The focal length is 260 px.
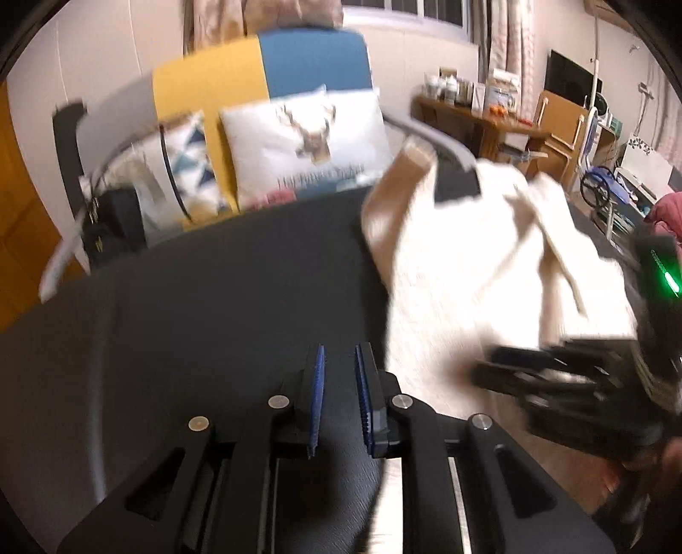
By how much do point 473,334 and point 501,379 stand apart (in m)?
0.057

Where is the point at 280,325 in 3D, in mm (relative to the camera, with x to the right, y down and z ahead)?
(-51, 37, 237)

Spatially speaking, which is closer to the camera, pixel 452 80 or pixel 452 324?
pixel 452 324

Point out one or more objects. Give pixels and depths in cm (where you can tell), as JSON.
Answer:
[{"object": "triangle-pattern pillow", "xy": [188, 158], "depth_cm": 61.4}, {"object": "dark round table", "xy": [213, 298], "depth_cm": 26.6}, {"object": "deer-print pillow", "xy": [307, 137], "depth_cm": 68.6}, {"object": "cream knitted sweater", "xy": [490, 264]}, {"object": "black bag", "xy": [111, 217]}, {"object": "wooden sideboard", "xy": [482, 119], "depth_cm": 77.4}]

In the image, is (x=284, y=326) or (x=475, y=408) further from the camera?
(x=284, y=326)

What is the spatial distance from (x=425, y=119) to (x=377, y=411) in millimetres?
1471

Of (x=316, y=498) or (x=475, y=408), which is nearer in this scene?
(x=316, y=498)

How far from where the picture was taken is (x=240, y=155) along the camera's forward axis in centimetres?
68.5

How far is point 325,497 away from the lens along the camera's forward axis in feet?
0.450

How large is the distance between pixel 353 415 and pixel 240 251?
0.775ft

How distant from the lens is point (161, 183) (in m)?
0.609

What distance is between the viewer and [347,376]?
200 millimetres

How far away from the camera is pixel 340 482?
14.4 cm

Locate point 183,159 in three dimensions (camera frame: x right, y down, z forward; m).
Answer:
(-0.441, -0.367, 0.607)

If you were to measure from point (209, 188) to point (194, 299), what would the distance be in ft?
1.897

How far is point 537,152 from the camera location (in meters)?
0.900

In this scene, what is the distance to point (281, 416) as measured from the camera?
7.2cm

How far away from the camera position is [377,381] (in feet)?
0.288
